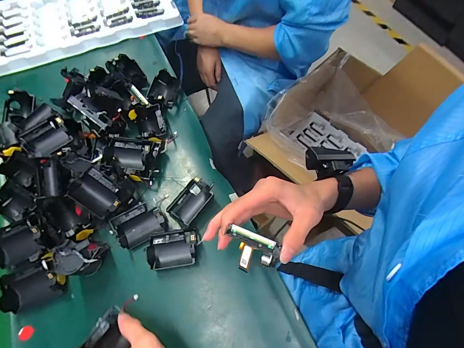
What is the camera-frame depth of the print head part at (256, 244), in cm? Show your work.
Edges: (225, 233), (279, 255)
Actual size across the line of sight ≈ 6.8 cm
Size in pixels = √((279 − 225)² + (255 − 233)²) = 58 px
Focal length ≈ 260 px
Depth = focal length × actual size / size in pixels = 260 × 6.8 / 58 = 30.5 cm
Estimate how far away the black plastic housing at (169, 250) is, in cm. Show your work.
Edges: (146, 250), (196, 250)
Actual size across the line of sight ≈ 7.4 cm
Size in pixels = 196 − 146 = 50 px
Depth = focal length × actual size / size in pixels = 260 × 7.4 / 50 = 38.5 cm
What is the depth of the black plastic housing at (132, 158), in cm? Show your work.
Edges: (102, 154), (156, 162)
Actual size across the line of sight ≈ 9.4 cm
Size in pixels = √((156 − 102)² + (162 − 154)²) = 55 px
Depth = focal length × actual size / size in pixels = 260 × 9.4 / 55 = 44.4 cm
